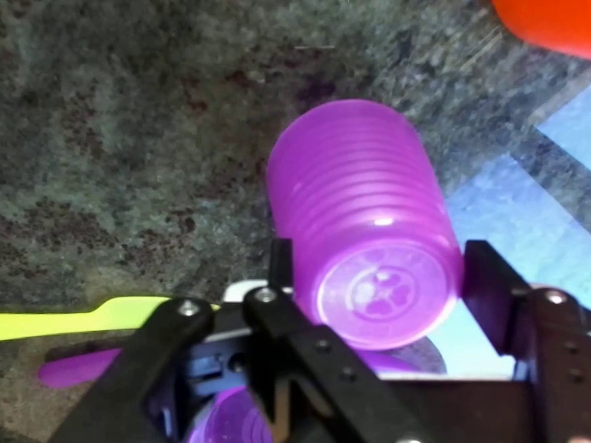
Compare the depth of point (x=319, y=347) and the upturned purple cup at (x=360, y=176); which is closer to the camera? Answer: point (x=319, y=347)
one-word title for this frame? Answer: Pickup
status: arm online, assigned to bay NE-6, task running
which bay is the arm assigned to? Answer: Bay NE-6
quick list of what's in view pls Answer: A purple cup, a second purple ridged item, a yellow-green handle, a purple handle, light blue sheets, an orange-red object and a black gripper on a mottled dark surface.
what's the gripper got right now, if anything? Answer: The gripper has a purple ridged cup between its fingers.
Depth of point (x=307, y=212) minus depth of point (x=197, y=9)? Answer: -25 mm
